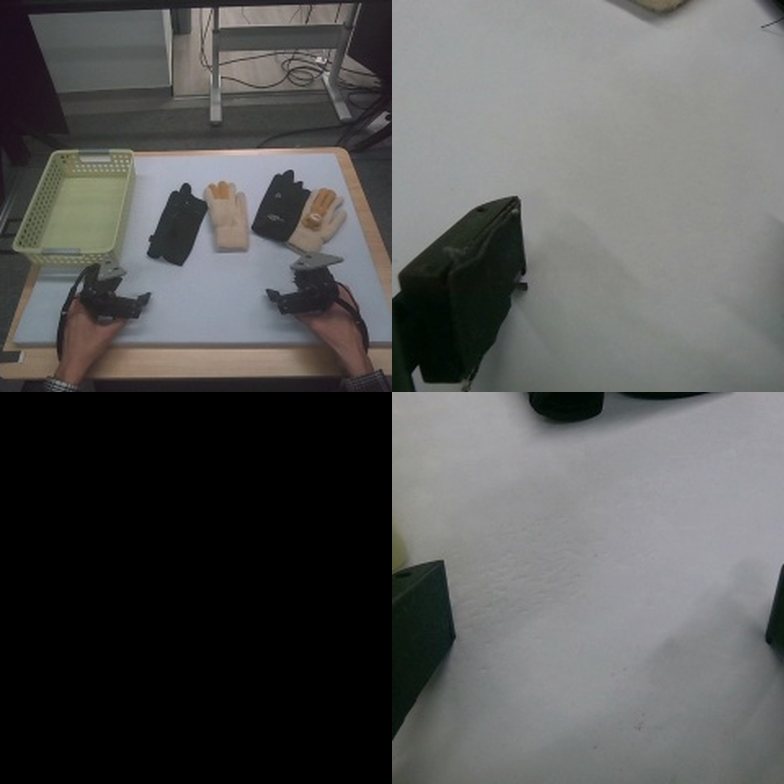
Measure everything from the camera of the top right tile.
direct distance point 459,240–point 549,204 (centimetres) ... 4.8
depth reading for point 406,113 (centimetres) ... 14.3
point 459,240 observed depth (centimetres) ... 7.3
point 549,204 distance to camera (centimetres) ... 11.9
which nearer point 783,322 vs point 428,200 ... point 783,322
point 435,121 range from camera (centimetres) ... 14.0
